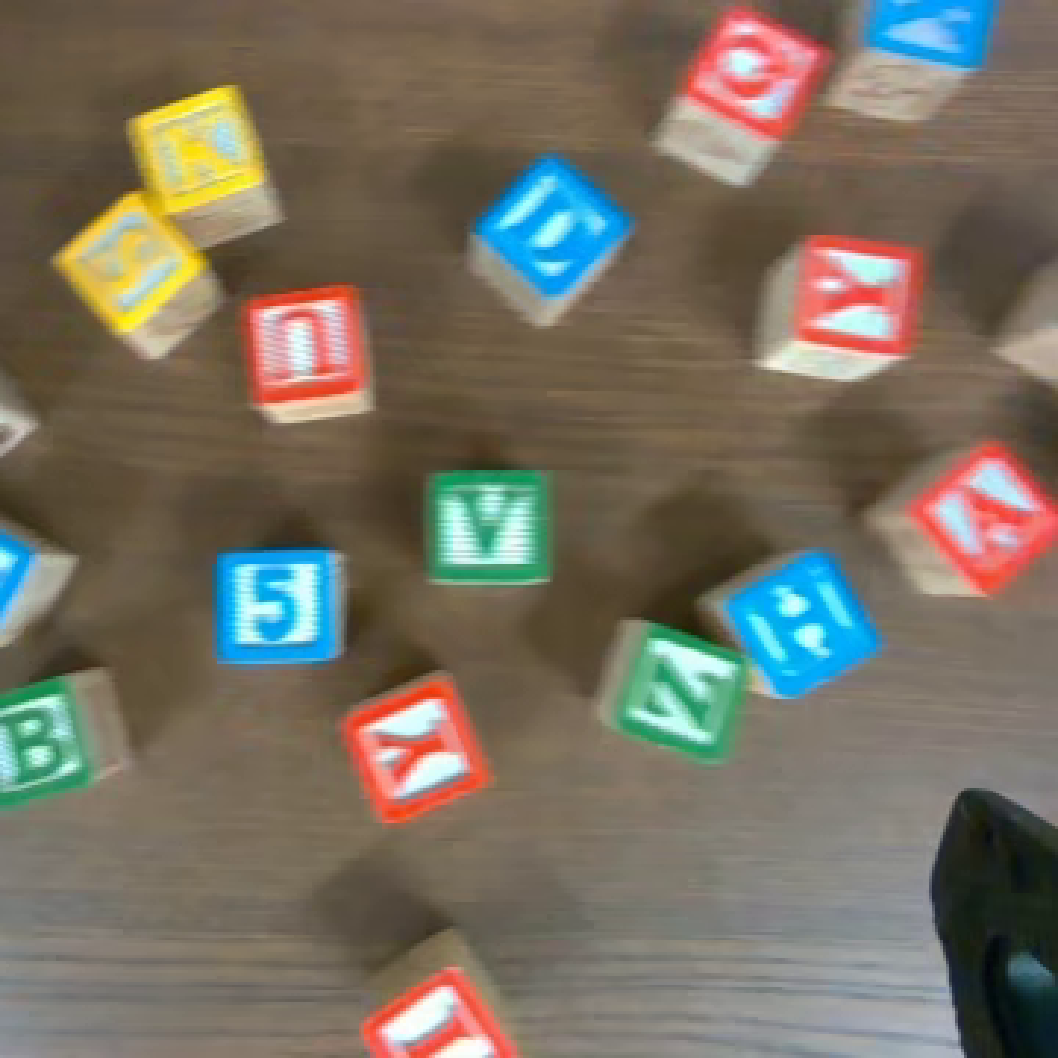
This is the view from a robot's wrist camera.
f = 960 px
> camera to the yellow block at (192, 136) distance pls
26.4 centimetres
> With the gripper opened to 7 centimetres, will the yellow block at (192, 136) fit between the fingers? Reply YES or NO.
YES
